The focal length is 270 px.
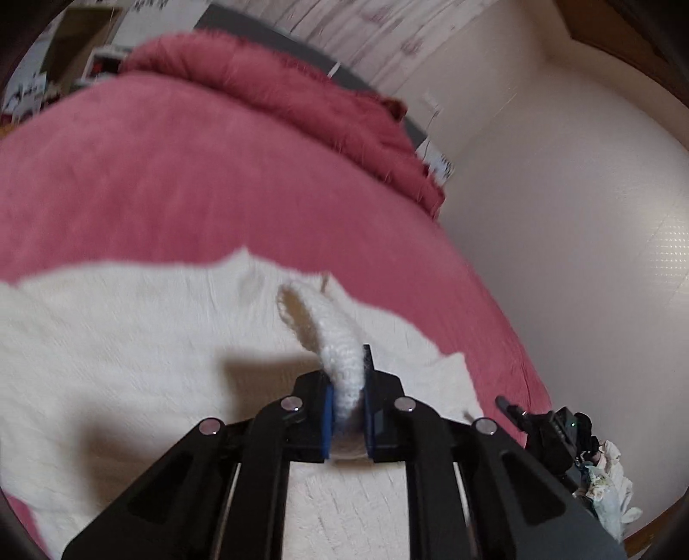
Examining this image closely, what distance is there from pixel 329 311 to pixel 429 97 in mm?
2377

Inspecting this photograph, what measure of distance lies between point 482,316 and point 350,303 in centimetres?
66.8

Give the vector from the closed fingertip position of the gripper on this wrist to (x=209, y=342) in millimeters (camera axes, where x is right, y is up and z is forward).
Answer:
(-101, -5, 47)

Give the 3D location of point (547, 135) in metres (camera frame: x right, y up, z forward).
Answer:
(1.777, 1.354, 1.512)

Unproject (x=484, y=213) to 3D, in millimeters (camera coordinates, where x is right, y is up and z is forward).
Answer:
(1193, 647, 1975)

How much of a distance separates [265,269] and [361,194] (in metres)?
0.59

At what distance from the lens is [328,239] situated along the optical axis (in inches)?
16.96

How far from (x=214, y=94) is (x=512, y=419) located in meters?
1.06

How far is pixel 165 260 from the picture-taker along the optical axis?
0.657 ft

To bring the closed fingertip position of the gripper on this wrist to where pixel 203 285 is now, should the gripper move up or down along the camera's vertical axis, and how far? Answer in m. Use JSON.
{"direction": "up", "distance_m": 0.038}

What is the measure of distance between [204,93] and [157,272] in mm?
774

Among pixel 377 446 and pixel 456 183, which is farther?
pixel 456 183

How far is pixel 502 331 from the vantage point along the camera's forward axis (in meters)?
0.88

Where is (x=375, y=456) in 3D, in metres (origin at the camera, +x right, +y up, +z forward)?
(0.009, -0.048, 0.066)

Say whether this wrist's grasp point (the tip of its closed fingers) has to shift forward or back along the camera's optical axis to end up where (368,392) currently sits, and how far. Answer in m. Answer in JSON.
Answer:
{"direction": "back", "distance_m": 0.042}

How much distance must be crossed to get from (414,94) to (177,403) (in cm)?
232.3

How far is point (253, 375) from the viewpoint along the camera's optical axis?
188 mm

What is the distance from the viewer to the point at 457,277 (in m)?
0.88

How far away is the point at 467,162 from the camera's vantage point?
2165mm

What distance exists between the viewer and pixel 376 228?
2.064 feet

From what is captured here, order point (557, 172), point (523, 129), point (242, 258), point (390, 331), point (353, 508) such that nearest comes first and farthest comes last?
point (353, 508) < point (242, 258) < point (390, 331) < point (557, 172) < point (523, 129)

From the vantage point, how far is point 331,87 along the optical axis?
3.942 ft

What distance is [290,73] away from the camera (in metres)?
0.92

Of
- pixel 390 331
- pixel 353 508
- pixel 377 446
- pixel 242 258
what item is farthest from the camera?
pixel 390 331

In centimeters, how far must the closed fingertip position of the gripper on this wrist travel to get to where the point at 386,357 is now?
16.8

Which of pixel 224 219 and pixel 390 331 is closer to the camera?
pixel 224 219

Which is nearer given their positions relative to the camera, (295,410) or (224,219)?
(295,410)
